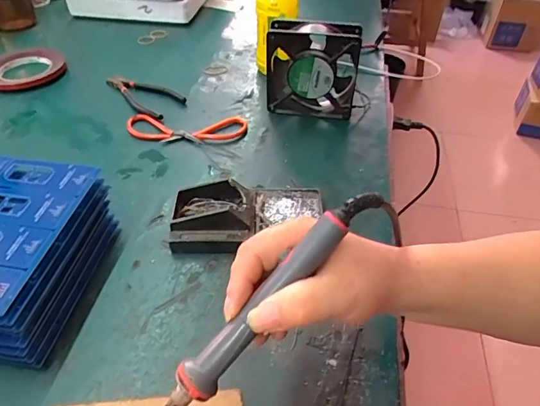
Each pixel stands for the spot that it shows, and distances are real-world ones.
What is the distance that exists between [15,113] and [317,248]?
58.2 centimetres

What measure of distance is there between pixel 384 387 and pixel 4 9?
0.919 m

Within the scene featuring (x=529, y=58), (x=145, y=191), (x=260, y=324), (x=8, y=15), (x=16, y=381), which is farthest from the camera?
(x=529, y=58)

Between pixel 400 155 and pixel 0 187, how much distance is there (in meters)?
0.606

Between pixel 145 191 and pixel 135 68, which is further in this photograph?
pixel 135 68

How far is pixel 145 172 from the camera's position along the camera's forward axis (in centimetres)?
52.5

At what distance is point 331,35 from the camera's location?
0.526 m

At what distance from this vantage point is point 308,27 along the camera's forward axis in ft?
1.753

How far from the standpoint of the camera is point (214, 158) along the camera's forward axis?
54.5 cm

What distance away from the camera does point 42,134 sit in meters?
0.603

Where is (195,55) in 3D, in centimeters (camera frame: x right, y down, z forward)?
(-14.8, -29.1, 83.7)

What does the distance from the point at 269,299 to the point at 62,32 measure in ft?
2.753

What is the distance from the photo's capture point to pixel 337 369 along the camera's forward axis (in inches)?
13.61

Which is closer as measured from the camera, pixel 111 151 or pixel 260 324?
pixel 260 324

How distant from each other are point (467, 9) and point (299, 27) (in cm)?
192.7

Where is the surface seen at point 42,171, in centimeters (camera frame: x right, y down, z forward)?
(-22.4, -3.1, 41.6)

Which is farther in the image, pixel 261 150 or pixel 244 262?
pixel 261 150

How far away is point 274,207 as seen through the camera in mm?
469

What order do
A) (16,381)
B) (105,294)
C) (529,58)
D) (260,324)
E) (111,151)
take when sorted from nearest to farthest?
(260,324)
(16,381)
(105,294)
(111,151)
(529,58)

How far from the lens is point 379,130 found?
578mm

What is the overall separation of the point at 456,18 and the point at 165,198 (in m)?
2.061

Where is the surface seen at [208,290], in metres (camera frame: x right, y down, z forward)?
(-0.059, 0.083, 0.403)

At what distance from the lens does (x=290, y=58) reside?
1.860 feet
